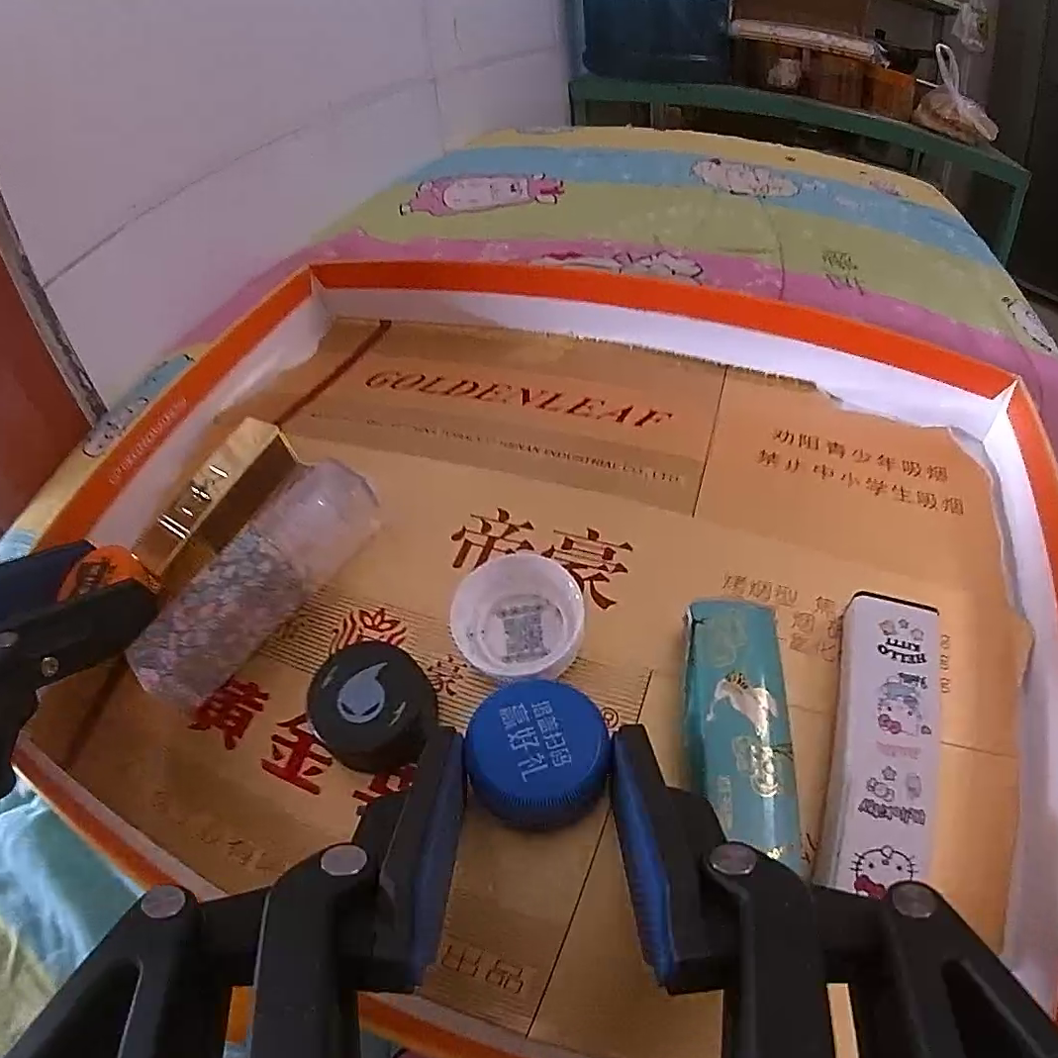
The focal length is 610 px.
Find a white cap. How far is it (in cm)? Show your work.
Location: (516, 628)
Opposite edges: (448, 618), (585, 612)
Size in the image = √((585 - 448)² + (618 - 612)²) = 137 px
Actual size ≈ 3.1 cm
Depth = focal length × actual size / size in the image = 610 × 3.1 / 137 = 13.8 cm
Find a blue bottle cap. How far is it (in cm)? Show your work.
Location: (538, 757)
Opposite edges: (537, 679), (537, 831)
Size in the image = 831 - 679 = 152 px
Actual size ≈ 3.1 cm
Depth = focal length × actual size / size in the image = 610 × 3.1 / 152 = 12.4 cm
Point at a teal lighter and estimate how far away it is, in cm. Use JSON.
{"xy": [736, 718], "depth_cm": 11.8}
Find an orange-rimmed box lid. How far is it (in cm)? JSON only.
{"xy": [1053, 529], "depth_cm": 12.9}
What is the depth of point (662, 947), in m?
0.068
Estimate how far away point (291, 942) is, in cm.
6.0
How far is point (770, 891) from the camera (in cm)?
7.0
